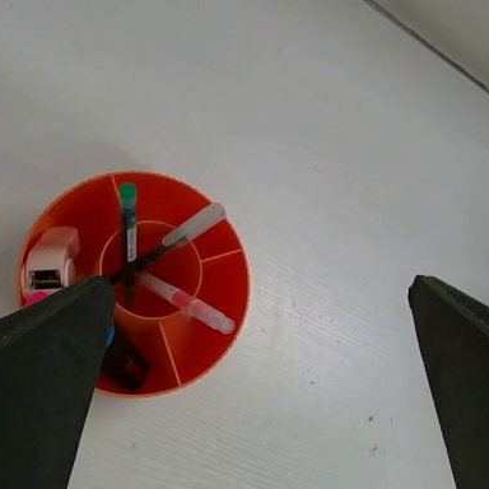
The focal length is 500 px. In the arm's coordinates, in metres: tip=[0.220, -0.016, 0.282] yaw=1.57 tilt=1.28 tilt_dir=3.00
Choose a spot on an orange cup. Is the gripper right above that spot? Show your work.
Orange cup: pixel (180, 348)
Spot straight below the gripper: (137, 356)
Gap right in the image ~ 0.030 m
Gap up in the image ~ 0.008 m
Image right, in the arm's axes = (cos(yaw), sin(yaw)) = (cos(1.57), sin(1.57)) = (0.001, 1.000)
Image up, in the arm's axes = (-sin(yaw), cos(yaw)) = (-1.000, 0.001)
Move = gap right * image right + gap up * image up = 0.030 * (0.001, 1.000) + 0.008 * (-1.000, 0.001) = (-0.008, 0.030) m
Goal = tip + move = (0.220, -0.016) + (-0.008, 0.030) = (0.212, 0.014) m
Length of the move = sqrt((-0.008)**2 + 0.030**2) = 0.031 m
Lined up (within 0.02 m)? 0.031 >= 0.02, so no
